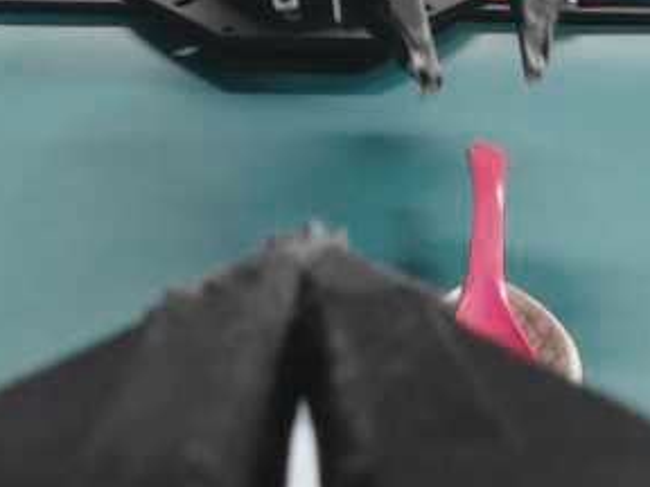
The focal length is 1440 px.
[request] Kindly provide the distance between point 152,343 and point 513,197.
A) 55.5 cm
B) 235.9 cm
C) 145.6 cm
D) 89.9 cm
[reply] A) 55.5 cm
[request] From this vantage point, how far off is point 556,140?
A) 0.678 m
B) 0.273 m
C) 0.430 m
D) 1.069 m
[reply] A) 0.678 m
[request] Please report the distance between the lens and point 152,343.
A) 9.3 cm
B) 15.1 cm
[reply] A) 9.3 cm
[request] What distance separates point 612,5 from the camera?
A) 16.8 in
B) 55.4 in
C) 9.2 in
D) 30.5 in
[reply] D) 30.5 in
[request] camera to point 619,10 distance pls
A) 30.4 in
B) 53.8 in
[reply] A) 30.4 in
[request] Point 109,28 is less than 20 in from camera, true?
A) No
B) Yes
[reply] A) No
